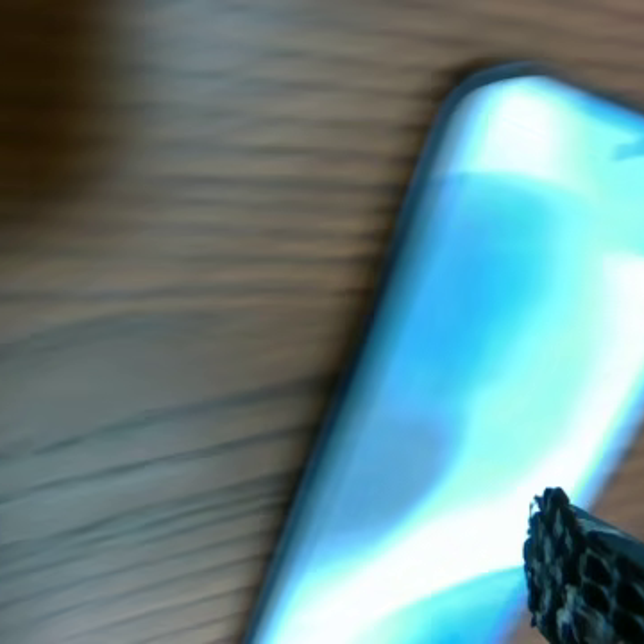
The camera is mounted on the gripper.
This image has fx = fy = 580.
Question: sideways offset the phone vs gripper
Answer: About 62 millimetres to the right, I think.

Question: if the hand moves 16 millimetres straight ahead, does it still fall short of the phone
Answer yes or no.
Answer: Yes

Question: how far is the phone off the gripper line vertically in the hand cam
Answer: Target offset 42 millimetres up.

